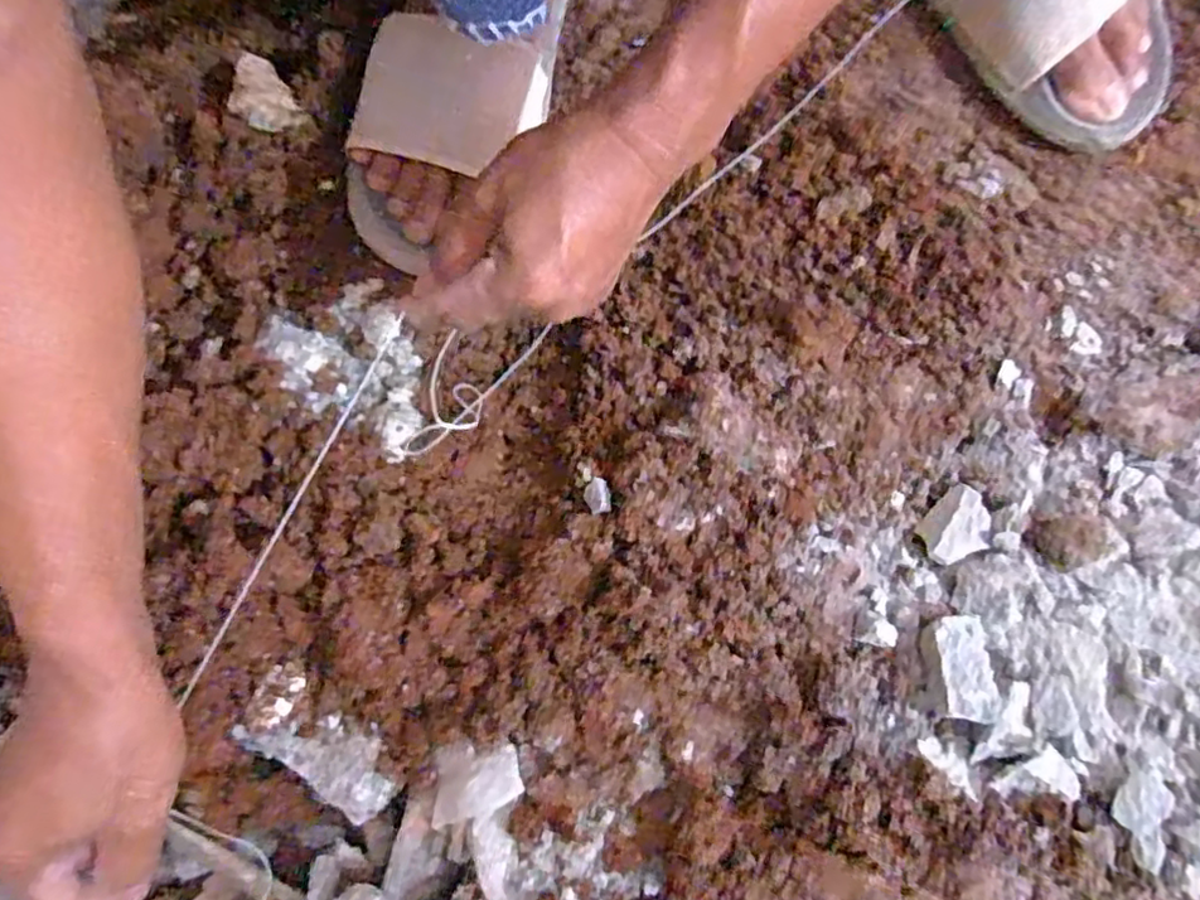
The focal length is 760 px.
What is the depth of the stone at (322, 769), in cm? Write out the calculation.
Edges: (237, 725), (371, 820)
Actual span ≈ 8.6 cm
Apparent span = √((371 - 237)² + (820 - 725)²) = 164 px
Depth = focal length × actual span / apparent span = 760 × 8.6 / 164 = 39.9 cm
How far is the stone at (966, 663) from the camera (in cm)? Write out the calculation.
Edges: (958, 615), (975, 723)
Actual span ≈ 5.3 cm
Apparent span = √((975 - 958)² + (723 - 615)²) = 109 px
Depth = focal length × actual span / apparent span = 760 × 5.3 / 109 = 37.0 cm
